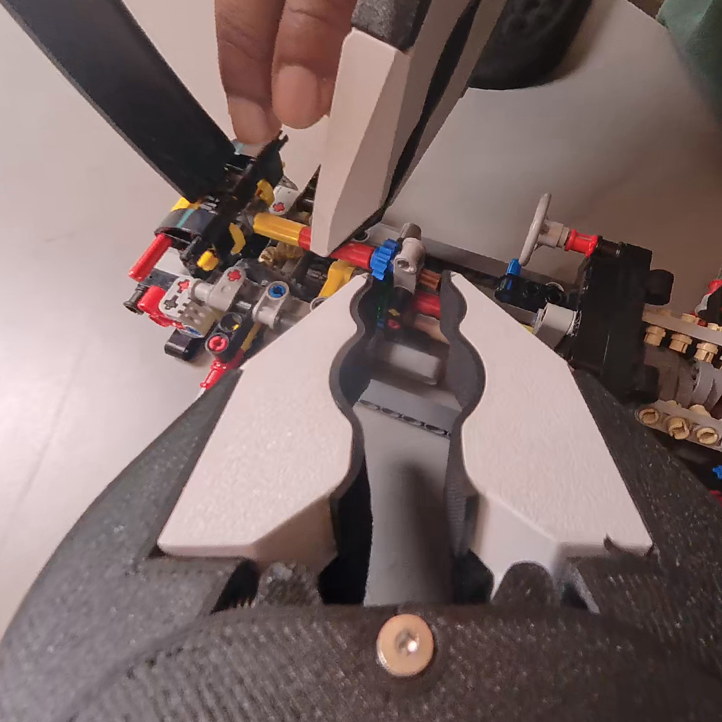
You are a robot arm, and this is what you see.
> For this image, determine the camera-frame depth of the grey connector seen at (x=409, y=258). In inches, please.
5.3 in from the camera.
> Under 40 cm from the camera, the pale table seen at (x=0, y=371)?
yes
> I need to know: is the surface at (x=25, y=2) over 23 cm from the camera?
no
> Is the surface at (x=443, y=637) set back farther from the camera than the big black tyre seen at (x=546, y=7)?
no
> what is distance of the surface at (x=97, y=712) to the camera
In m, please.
Somewhere near 0.051 m.
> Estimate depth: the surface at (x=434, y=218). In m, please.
It's about 0.202 m away.
